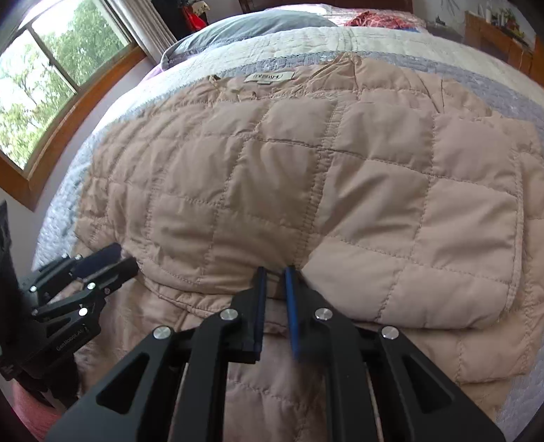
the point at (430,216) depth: 9.2 cm
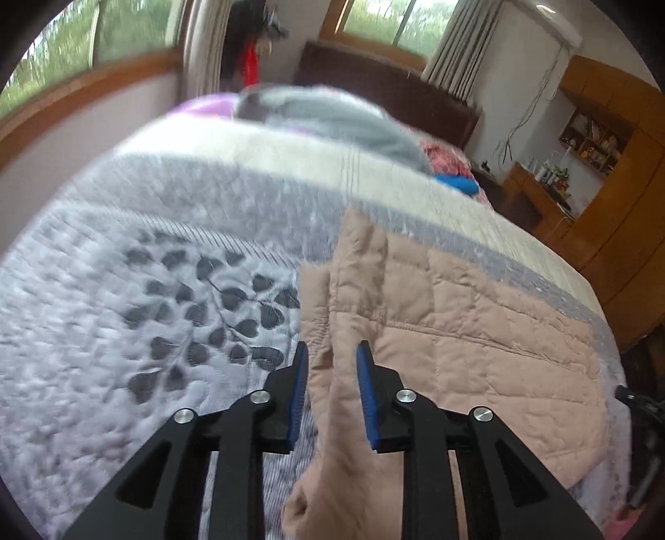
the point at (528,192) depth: 183.5 cm
